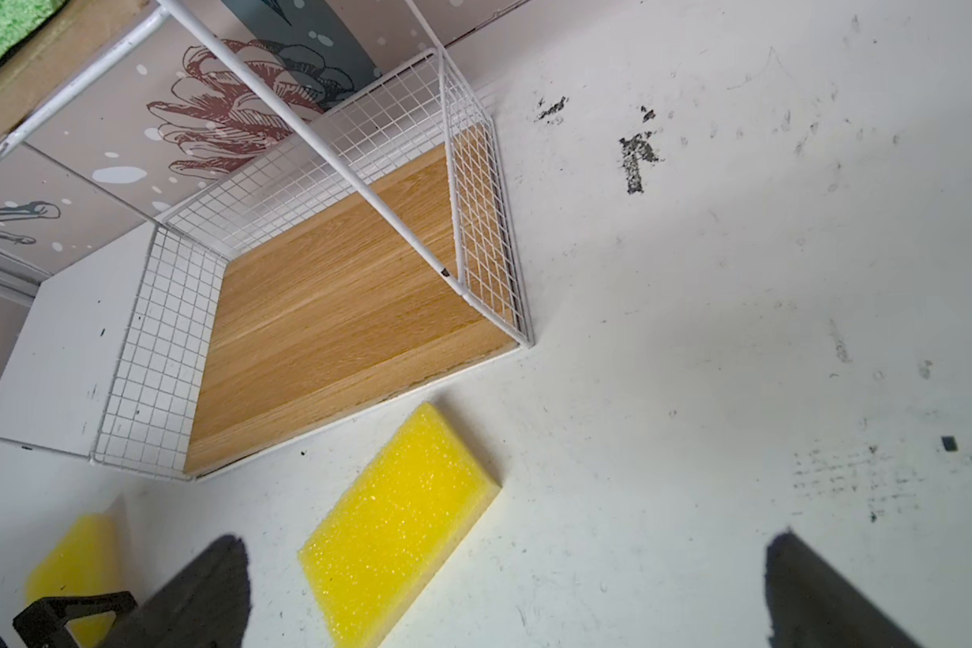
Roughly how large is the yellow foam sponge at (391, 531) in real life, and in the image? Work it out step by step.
Physical size ≈ 11.5 cm
Edge pixels: (324, 615), (462, 443)
Size in the image = √((462 - 324)² + (615 - 443)²) = 221 px
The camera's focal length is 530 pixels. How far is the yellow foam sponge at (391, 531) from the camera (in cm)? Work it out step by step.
Depth = focal length · physical size / size in the image = 530 · 11.5 / 221 = 27.6 cm
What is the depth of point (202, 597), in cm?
8.1
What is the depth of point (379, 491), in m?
0.312
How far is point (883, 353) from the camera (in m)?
0.244
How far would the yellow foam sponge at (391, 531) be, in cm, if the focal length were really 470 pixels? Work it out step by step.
Depth = focal length · physical size / size in the image = 470 · 11.5 / 221 = 24.5 cm
